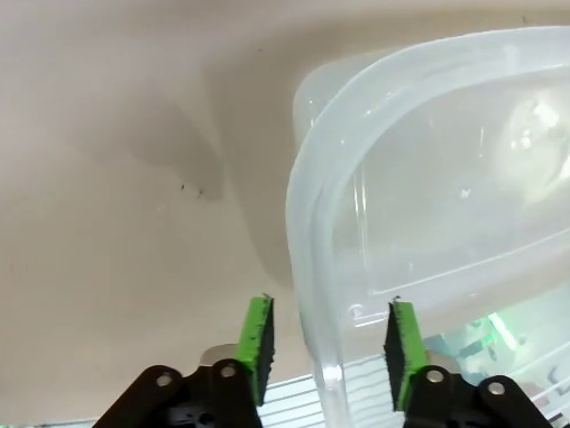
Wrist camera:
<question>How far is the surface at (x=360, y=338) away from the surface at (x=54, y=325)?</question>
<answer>7.3 inches</answer>
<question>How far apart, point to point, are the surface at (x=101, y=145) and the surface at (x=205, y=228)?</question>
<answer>2.4 inches</answer>
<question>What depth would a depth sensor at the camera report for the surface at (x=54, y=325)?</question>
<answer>7.8 inches</answer>
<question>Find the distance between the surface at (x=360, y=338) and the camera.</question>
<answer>9.7 inches</answer>
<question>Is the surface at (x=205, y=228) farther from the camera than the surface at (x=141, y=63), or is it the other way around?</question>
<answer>The surface at (x=205, y=228)</answer>
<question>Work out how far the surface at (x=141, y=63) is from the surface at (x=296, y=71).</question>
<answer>2.4 inches</answer>
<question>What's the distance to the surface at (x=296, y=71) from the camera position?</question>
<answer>6.3 inches</answer>
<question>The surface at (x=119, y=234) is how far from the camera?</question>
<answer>7.1 inches</answer>
